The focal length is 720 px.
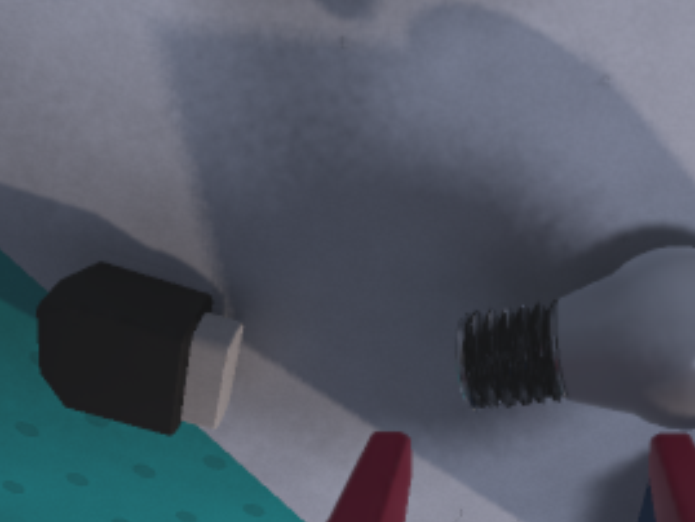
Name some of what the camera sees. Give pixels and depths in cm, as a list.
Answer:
- plug (138, 350): 14.4 cm
- bulb (629, 344): 10.0 cm

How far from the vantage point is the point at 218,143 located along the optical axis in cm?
12.5

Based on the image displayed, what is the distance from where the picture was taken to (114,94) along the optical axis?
0.408 feet

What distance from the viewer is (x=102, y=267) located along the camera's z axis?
147mm

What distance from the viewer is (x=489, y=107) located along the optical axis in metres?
0.107
